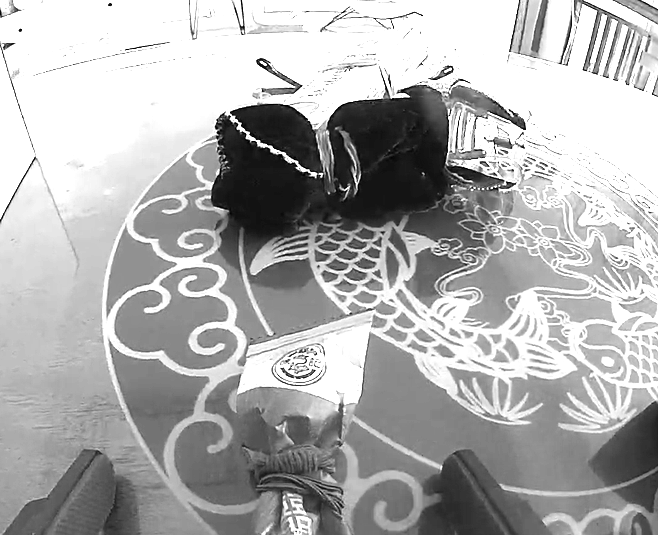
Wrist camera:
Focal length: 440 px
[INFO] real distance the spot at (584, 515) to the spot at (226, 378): 5 in.
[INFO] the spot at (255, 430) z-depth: 4 in.
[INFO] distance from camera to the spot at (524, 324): 7 in.
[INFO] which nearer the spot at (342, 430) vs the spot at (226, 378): The spot at (342, 430).
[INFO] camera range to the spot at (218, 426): 5 in.
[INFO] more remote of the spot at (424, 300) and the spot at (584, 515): The spot at (424, 300).
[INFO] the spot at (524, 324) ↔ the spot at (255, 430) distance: 5 in.
